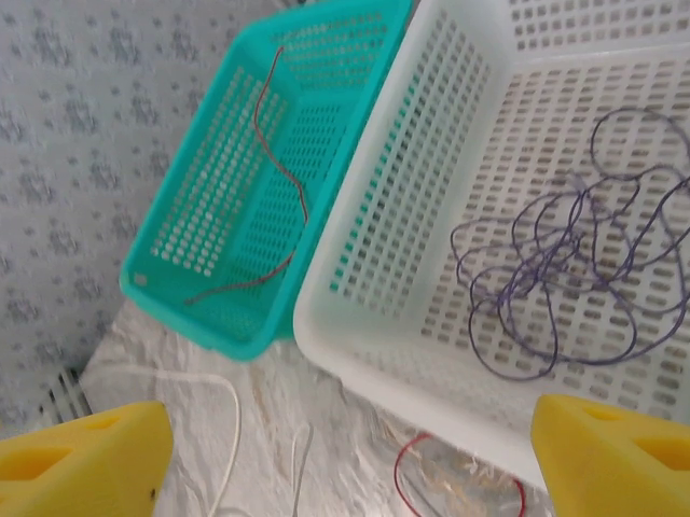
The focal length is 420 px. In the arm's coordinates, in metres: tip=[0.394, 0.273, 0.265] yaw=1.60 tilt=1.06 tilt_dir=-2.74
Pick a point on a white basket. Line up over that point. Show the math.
White basket: pixel (499, 86)
Going straight down, the gripper lands at: (511, 451)
Error right in the image ~ 0.031 m (as if seen from straight overhead; perspective puts the point's pixel left of the landing spot)
Error up in the image ~ 0.307 m
Image right, in the arm's axes = (cos(yaw), sin(yaw)) = (cos(1.60), sin(1.60)) = (-0.029, 1.000)
Image up, in the arm's axes = (-sin(yaw), cos(yaw)) = (-1.000, -0.029)
Move = error right * image right + error up * image up = 0.031 * (-0.029, 1.000) + 0.307 * (-1.000, -0.029) = (-0.308, 0.022) m
Goal = tip + move = (0.394, 0.273) + (-0.308, 0.022) = (0.086, 0.295) m
Distance to move = sqrt((-0.308)**2 + 0.022**2) = 0.309 m
Lined up before the move (within 0.02 m)? 0.309 >= 0.02, so no
